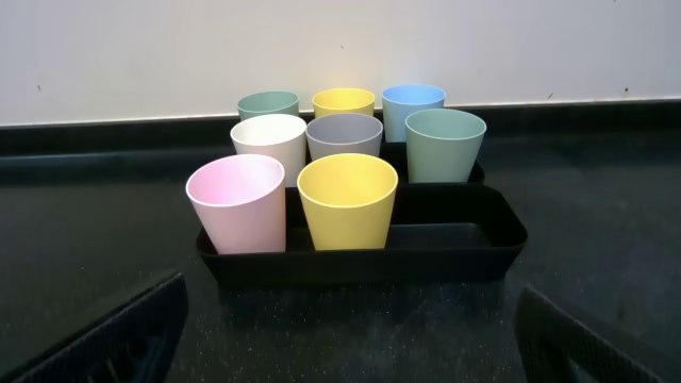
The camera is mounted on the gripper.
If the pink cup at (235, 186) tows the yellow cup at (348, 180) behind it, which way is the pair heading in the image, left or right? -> left
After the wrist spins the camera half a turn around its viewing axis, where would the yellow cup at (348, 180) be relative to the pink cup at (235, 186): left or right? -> left
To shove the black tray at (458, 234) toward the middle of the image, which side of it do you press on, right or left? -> right
